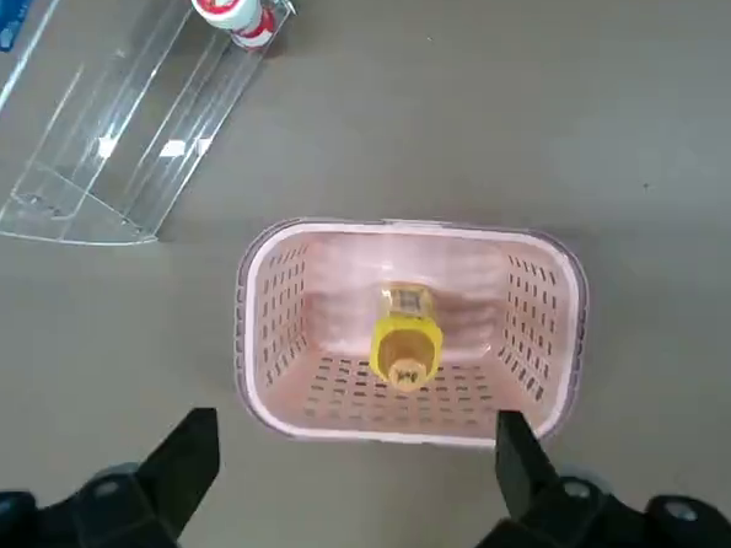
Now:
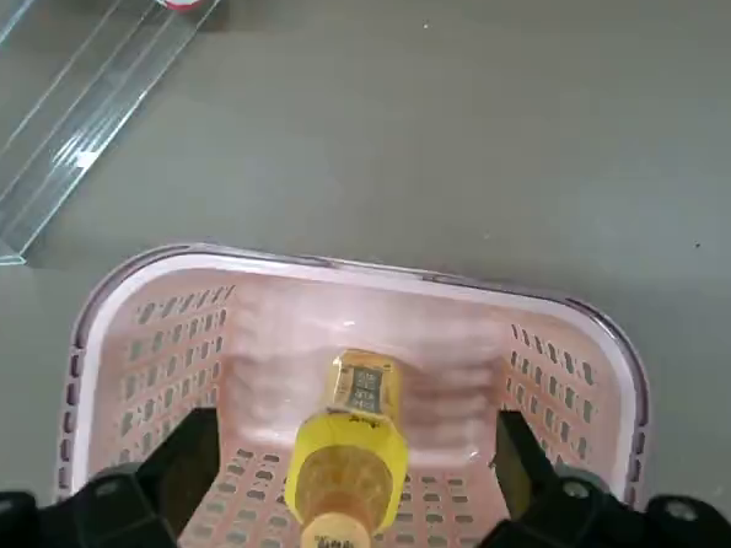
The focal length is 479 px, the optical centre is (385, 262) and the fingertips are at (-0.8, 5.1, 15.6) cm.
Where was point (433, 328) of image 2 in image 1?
[452, 261]
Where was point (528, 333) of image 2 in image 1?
[519, 259]
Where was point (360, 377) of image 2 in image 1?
[405, 295]
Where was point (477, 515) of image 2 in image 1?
[492, 385]
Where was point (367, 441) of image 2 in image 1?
[416, 326]
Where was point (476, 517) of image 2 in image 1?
[491, 387]
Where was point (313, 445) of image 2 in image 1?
[384, 331]
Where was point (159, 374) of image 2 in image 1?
[276, 303]
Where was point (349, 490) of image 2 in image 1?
[410, 350]
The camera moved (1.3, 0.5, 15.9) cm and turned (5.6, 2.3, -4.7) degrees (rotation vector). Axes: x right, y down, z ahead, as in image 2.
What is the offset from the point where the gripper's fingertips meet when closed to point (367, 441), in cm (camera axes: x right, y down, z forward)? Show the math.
Same point in image 1: (416, 326)
Lens distortion: small
Without the rotation = (416, 326) rotated by (-5.6, -2.3, 4.7) degrees = (390, 376)
Parallax in y = 376 - 441 = -65 px
Pixels from centre = 376 - 262 = 114 px
Depth = (focal length × move down - pixels from centre × move ahead) / parallax = (479 × 0.5 - 114 × 15.9) / (-65) = (239.5 - 1812.6) / (-65) = -1573.1 / (-65) = 24.2 cm
Right of the camera = (x - centre x) × depth / focal length = (367 - 385) × 24.2 / 479 = -0.9 cm
Down from the camera = (y - centre y) × depth / focal length = (441 - 262) × 24.2 / 479 = 9.0 cm
From the fingertips = (right, down, depth) - fingertips = (-0.9, 9.0, 24.2) - (-0.8, 5.1, 15.6) = (-0.1, 3.9, 8.6) cm
Between the fingers? no
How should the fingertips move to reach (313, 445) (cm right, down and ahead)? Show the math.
Same point in image 1: (384, 331)
Lens distortion: small
Without the rotation = (384, 331) rotated by (-5.6, -2.3, 4.7) degrees = (357, 379)
Parallax in y = 379 - 445 = -66 px
Pixels from centre = 379 - 262 = 117 px
Depth = (focal length × move down - pixels from centre × move ahead) / parallax = (479 × 0.5 - 117 × 15.9) / (-66) = (239.5 - 1860.3) / (-66) = -1620.8 / (-66) = 24.6 cm
Right of the camera = (x - centre x) × depth / focal length = (313 - 385) × 24.6 / 479 = -3.7 cm
Down from the camera = (y - centre y) × depth / focal length = (445 - 262) × 24.6 / 479 = 9.4 cm
From the fingertips = (right, down, depth) - fingertips = (-3.7, 9.4, 24.6) - (-0.8, 5.1, 15.6) = (-2.9, 4.3, 9.0) cm
Between the fingers? no
